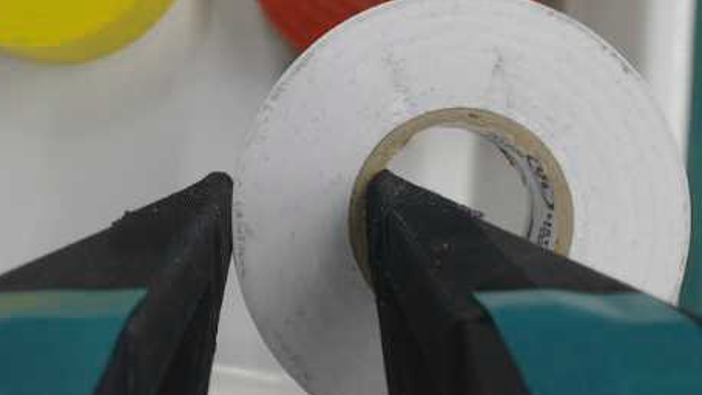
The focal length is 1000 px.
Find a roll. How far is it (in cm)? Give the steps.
Position in the image: (452, 60)
Opposite edges: (241, 287), (652, 94)
Span in pixels = sqrt((652 - 241)^2 + (287 - 94)^2) = 454 px
True span: about 7.0 cm
Distance from the camera = focal length * true span / span in pixels = 1000 * 7.0 / 454 = 15.4 cm
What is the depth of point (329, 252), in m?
0.16
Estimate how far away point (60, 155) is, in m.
0.26
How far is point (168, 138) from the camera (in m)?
0.26
